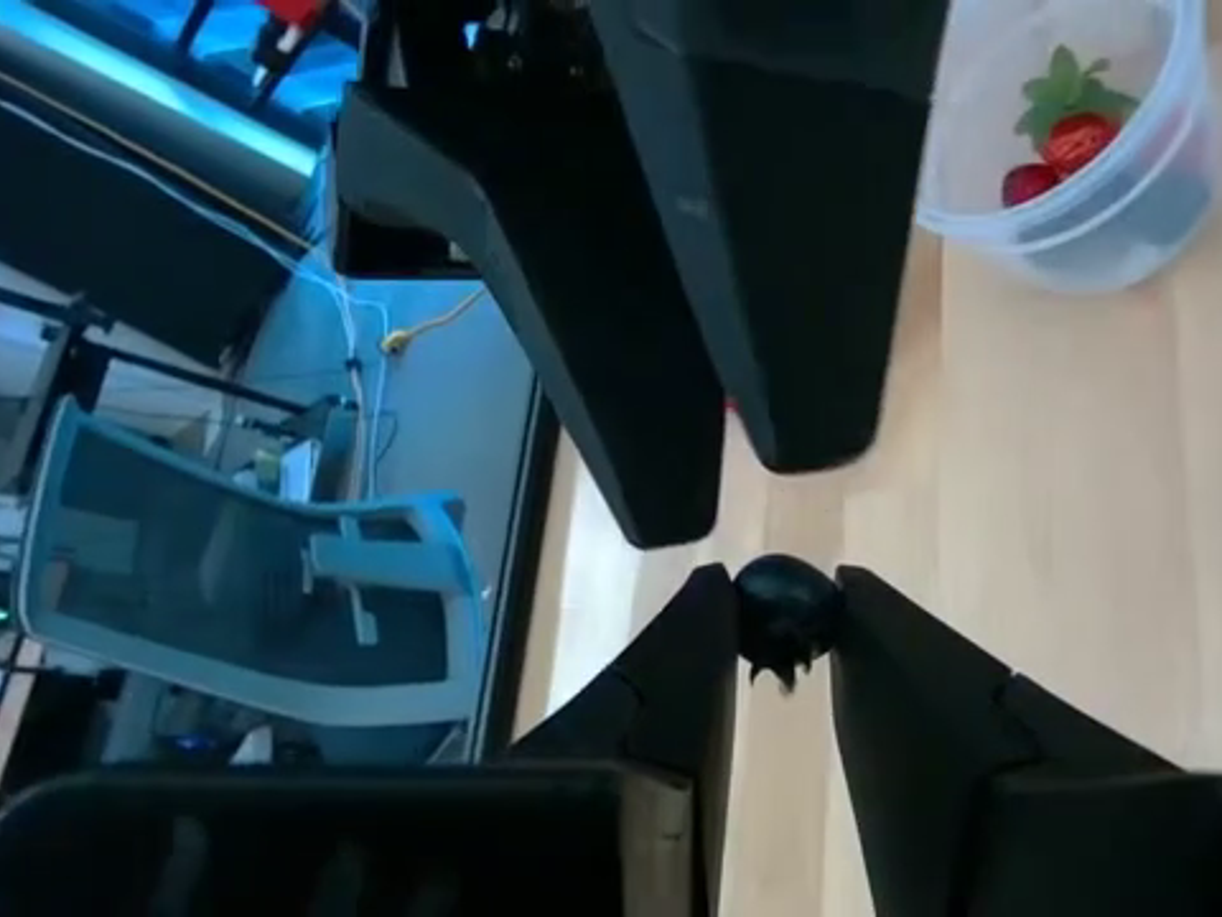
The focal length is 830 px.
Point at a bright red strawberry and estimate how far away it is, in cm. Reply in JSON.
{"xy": [1065, 115], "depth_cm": 31.7}
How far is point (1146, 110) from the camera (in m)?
0.247
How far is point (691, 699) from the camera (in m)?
0.070
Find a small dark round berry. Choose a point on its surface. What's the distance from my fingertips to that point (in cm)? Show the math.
Where the fingertips would meet: at (786, 611), depth ≈ 11.0 cm
Small dark round berry: at (780, 612), depth ≈ 9.8 cm
Forward = object depth - fingertip depth = 9.8 - 11.0 = -1.2 cm
Right of the fingertips ≈ -0.2 cm
Down from the fingertips ≈ -0.2 cm
Distance = √(forward² + right² + down²) = √((-1.2)² + (-0.2)² + (-0.2)²) = 1.2 cm
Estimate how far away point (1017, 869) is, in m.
0.052
